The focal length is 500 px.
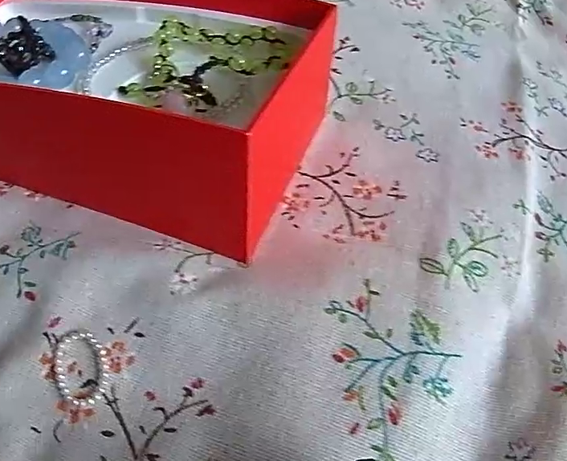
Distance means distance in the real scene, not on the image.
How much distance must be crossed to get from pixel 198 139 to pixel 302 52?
0.049 meters

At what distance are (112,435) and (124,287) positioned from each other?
4.9cm

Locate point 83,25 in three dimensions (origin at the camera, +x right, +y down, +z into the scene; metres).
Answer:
(-0.084, -0.098, 0.201)

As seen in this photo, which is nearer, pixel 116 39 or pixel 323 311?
pixel 323 311

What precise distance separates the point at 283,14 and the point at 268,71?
4.0 centimetres

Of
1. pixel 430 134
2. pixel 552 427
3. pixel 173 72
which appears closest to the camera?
pixel 552 427

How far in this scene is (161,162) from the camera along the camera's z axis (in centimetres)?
14.4

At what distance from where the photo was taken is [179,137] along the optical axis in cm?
13.5

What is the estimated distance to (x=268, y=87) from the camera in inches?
6.42

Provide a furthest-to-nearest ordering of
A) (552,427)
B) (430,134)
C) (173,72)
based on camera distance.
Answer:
1. (430,134)
2. (173,72)
3. (552,427)

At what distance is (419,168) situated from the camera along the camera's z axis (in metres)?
0.201

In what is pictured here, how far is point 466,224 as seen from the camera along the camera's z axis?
0.598 ft

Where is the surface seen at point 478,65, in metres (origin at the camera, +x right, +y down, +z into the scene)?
(0.112, -0.096, 0.255)

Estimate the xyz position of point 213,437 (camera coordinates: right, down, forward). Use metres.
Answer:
(-0.018, 0.056, 0.126)

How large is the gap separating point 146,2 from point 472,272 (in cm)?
17.5

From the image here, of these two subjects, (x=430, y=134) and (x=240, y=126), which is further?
(x=430, y=134)

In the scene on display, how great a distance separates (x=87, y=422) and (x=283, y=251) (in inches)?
3.33

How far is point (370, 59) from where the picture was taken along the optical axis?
0.815 feet

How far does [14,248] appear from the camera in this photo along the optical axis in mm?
160

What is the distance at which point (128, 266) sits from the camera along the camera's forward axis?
0.512ft

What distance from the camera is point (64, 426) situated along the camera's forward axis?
0.122 m

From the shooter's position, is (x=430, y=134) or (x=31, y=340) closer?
(x=31, y=340)

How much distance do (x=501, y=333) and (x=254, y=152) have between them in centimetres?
10.1
